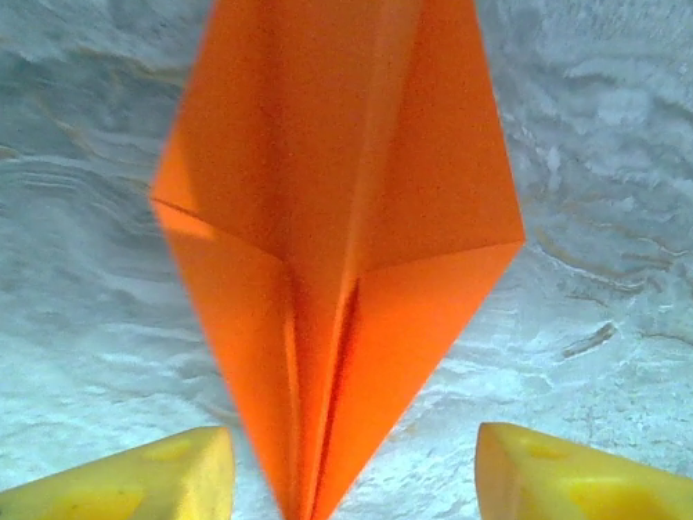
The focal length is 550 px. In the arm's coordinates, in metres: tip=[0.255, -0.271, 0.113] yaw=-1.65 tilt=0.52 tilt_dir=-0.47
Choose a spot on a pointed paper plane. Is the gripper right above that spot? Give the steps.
Pointed paper plane: at (335, 205)
Spot straight below the gripper: (298, 369)
Gap right in the picture: about 0.010 m
Gap up in the picture: about 0.050 m
Picture right, in the arm's axes = (cos(yaw), sin(yaw)) = (cos(-1.65), sin(-1.65)) = (-0.079, -0.997)
Picture up, in the arm's axes = (-sin(yaw), cos(yaw)) = (0.997, -0.079)
Move = gap right * picture right + gap up * picture up = 0.010 * (-0.079, -0.997) + 0.050 * (0.997, -0.079) = (0.049, -0.014) m
Goal = tip + move = (0.255, -0.271) + (0.049, -0.014) = (0.304, -0.285) m
Distance to move = sqrt(0.049^2 + (-0.014)^2) = 0.051 m
Lined up (within 0.02 m)? 0.051 >= 0.02, so no
